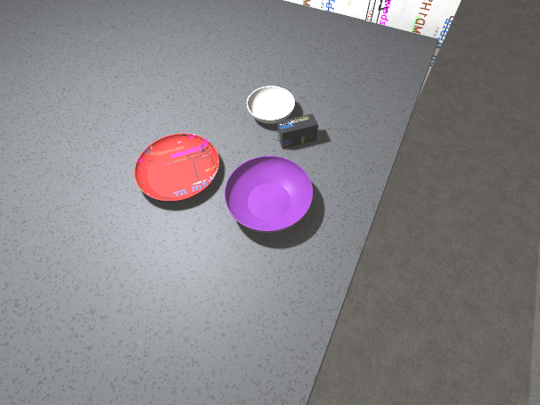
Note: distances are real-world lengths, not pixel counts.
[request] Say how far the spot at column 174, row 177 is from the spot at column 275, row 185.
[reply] Roughly 17.2 cm
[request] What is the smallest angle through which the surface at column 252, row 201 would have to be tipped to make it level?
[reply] Roughly 1 deg
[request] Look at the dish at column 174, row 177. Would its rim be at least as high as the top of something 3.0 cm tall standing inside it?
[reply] No
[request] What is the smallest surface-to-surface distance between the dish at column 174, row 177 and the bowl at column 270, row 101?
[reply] Roughly 9.2 cm
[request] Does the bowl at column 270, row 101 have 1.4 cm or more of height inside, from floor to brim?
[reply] Yes
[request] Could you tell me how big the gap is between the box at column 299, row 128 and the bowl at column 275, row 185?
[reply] Roughly 4.4 cm
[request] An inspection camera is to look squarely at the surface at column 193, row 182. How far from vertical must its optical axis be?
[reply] Roughly 0 deg
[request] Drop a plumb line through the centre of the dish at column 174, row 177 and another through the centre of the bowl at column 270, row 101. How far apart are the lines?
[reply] Roughly 20.6 cm
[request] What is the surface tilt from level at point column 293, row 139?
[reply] Roughly 90 deg
